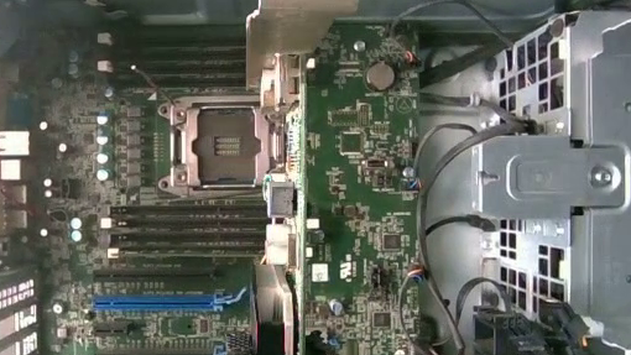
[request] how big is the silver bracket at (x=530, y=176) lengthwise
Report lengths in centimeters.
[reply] around 8.7cm
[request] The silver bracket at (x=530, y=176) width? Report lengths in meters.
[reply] Just about 0.048m.
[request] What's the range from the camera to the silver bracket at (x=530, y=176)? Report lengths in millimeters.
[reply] 281mm or so.
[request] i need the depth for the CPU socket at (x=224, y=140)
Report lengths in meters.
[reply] Around 0.362m.
